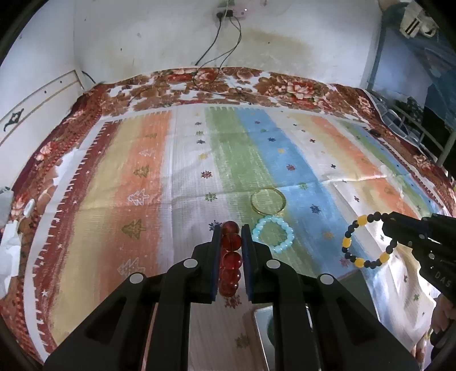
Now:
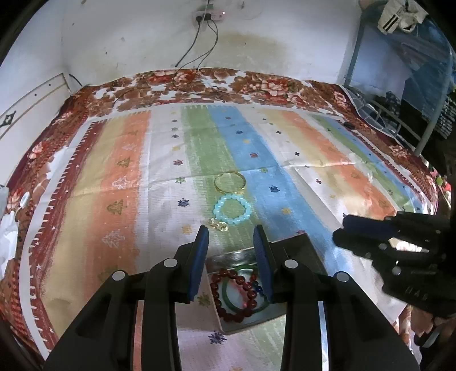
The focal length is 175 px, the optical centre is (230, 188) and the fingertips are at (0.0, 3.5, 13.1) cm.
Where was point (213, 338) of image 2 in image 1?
out of view
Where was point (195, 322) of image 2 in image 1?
[233, 366]
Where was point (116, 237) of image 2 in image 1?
[134, 268]
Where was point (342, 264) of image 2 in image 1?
[380, 293]
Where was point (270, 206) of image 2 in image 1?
[312, 230]
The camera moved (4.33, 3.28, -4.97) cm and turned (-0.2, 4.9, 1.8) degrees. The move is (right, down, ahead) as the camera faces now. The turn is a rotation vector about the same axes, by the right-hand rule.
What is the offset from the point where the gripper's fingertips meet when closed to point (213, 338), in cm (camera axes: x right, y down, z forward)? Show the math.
Same point in image 1: out of view, so can't triangulate
Depth ≈ 16.1 cm
Right of the camera ≈ -2.3 cm
Down from the camera ≈ 19.1 cm
From the fingertips = (right, down, depth) − fingertips = (-2.3, 19.1, 16.1) − (0.0, 3.5, 13.1) = (-2.3, 15.6, 3.0) cm
Between the fingers? no
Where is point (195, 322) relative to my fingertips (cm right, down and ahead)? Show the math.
Same point in image 1: (233, 366)
Lens distortion: too large to triangulate
Depth ≈ 17.5 cm
Right of the camera ≈ -4.5 cm
Down from the camera ≈ 17.3 cm
From the fingertips = (right, down, depth) − fingertips = (-4.5, 17.3, 17.5) − (0.0, 3.5, 13.1) = (-4.5, 13.8, 4.4) cm
Between the fingers? no
